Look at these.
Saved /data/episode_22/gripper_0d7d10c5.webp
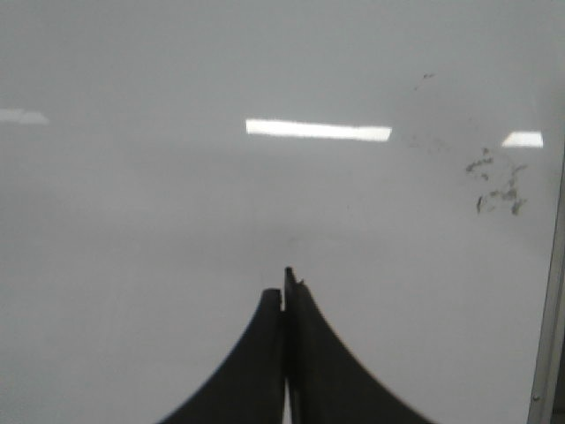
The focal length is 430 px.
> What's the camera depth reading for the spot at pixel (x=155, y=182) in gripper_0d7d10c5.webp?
35.9 centimetres
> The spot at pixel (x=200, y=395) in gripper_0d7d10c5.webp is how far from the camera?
6.9 centimetres
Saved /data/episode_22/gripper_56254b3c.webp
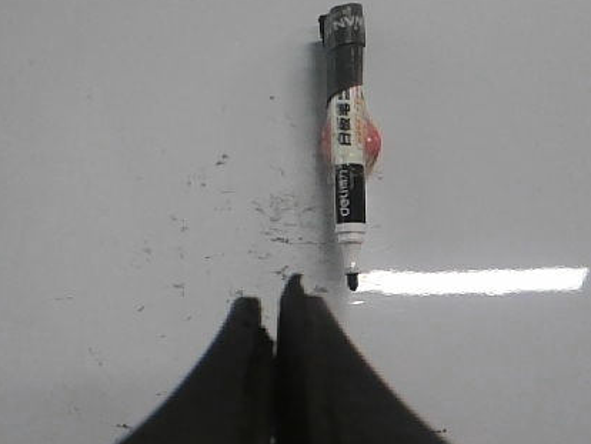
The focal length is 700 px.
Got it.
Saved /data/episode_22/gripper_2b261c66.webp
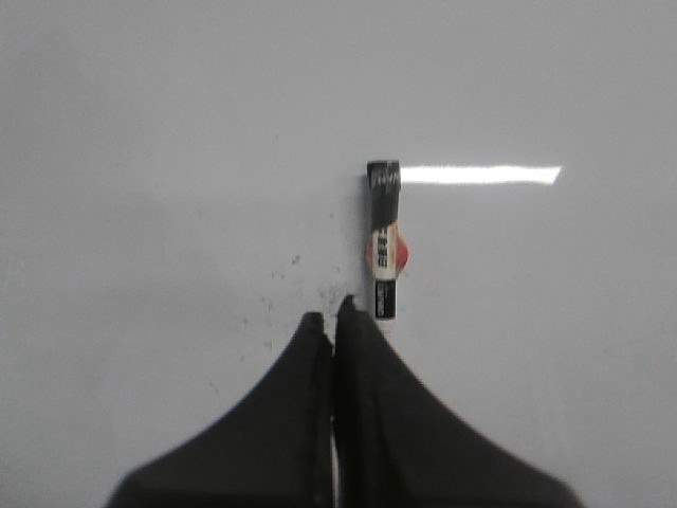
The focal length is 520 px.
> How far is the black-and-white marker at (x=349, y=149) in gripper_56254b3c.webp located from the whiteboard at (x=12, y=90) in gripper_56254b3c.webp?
17.7 centimetres
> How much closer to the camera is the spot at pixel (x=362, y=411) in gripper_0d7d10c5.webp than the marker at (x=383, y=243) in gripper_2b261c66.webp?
27.9 centimetres
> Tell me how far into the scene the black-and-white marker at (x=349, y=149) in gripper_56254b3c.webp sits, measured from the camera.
32.7 centimetres
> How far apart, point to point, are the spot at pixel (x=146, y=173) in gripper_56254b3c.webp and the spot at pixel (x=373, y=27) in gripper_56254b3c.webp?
13.9 centimetres
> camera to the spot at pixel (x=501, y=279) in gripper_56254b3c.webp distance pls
34.4 centimetres
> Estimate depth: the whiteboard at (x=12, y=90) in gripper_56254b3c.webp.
35.8 centimetres
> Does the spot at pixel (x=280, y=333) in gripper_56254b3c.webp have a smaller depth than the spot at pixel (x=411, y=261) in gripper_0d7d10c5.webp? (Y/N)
Y
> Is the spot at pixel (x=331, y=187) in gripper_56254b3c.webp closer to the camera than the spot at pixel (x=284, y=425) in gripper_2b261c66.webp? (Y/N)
N
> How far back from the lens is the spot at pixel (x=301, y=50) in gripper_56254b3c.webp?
36.1 centimetres
